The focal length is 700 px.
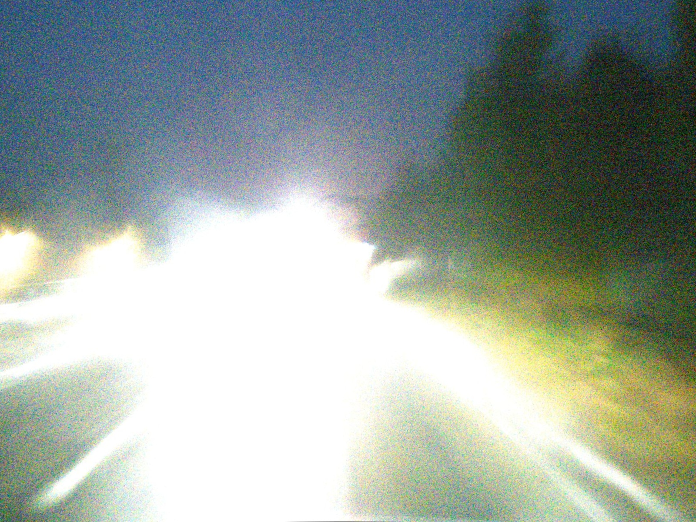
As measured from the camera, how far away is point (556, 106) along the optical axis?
16.9 m

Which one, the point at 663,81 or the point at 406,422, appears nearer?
the point at 406,422

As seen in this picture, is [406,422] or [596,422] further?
[406,422]

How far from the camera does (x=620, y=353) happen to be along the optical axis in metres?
7.78

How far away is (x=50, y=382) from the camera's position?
8816 millimetres

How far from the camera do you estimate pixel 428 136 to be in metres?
30.0

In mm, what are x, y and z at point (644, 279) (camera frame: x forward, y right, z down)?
(13102, 5496, 333)

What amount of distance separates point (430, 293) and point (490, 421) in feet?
48.9

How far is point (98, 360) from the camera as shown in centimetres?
1041

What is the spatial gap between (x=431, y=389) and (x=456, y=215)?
69.3 feet

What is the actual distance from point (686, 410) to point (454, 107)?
17009 mm

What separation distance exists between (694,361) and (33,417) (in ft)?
22.1

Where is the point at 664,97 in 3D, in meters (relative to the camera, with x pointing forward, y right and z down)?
(10.82, 4.87, -2.39)

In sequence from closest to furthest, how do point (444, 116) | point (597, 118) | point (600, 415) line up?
point (600, 415) → point (597, 118) → point (444, 116)

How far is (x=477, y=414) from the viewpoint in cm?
686

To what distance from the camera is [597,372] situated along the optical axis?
7.42 m

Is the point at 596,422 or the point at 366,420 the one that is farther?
the point at 366,420

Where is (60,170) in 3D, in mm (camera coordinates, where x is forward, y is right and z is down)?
(26694, -10991, -3291)

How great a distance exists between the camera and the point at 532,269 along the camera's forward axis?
19.0 metres

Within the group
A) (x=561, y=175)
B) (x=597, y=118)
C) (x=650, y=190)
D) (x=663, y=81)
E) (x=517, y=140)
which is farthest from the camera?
(x=517, y=140)

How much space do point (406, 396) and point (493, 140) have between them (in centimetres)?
1255

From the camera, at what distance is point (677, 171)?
34.9 feet

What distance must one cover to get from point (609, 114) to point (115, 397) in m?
10.7
